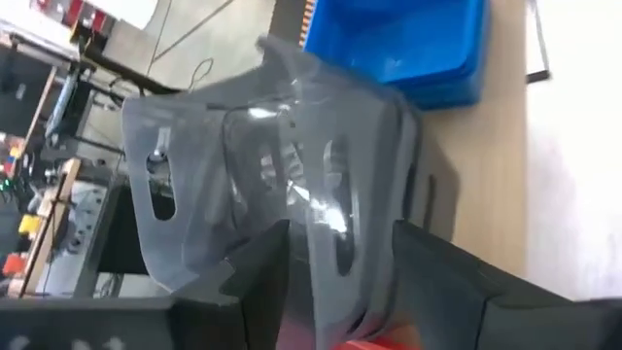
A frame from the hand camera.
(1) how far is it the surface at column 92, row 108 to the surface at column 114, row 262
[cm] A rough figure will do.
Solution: 175
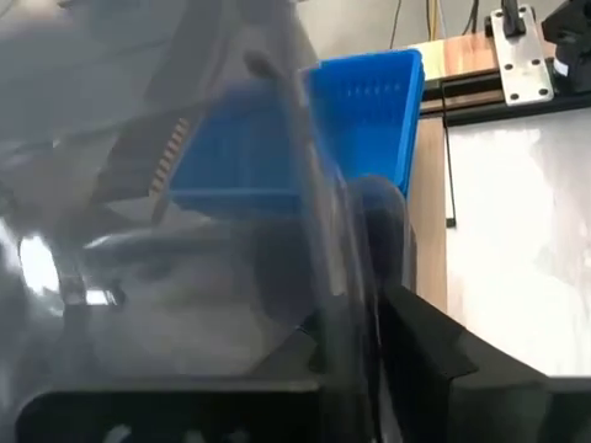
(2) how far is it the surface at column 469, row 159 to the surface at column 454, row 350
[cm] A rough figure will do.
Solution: 43
